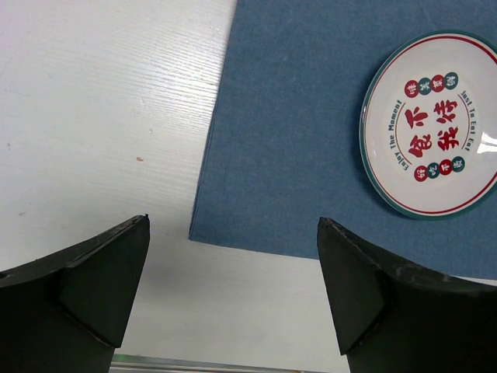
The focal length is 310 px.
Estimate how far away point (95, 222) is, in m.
0.296
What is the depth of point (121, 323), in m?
0.119
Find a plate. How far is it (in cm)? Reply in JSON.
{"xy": [431, 124], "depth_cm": 33.8}
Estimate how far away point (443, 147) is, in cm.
34.5
